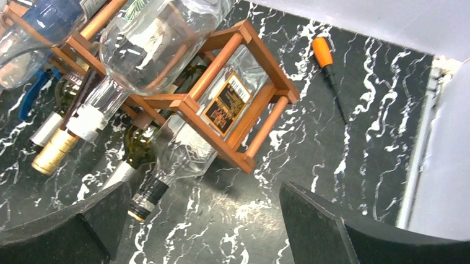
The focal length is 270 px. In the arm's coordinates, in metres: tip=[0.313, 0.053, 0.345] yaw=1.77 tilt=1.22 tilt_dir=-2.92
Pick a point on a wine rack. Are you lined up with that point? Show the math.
Wine rack: pixel (271, 62)
Spot straight below the gripper: (213, 226)
Error right in the picture ≈ 0.075 m
Error up in the picture ≈ 0.177 m
Picture right, in the arm's axes = (cos(yaw), sin(yaw)) = (cos(1.77), sin(1.77)) = (-0.198, 0.980)
Picture up, in the arm's axes = (-sin(yaw), cos(yaw)) = (-0.980, -0.198)
Move = error right × picture right + error up × picture up = 0.075 × (-0.198, 0.980) + 0.177 × (-0.980, -0.198) = (-0.188, 0.038) m
Target = tip + move = (0.313, 0.053) + (-0.188, 0.038) = (0.125, 0.091) m
Distance to move = √((-0.188)² + 0.038²) = 0.192 m
Lined up (within 0.02 m)? 0.192 ≥ 0.02, so no
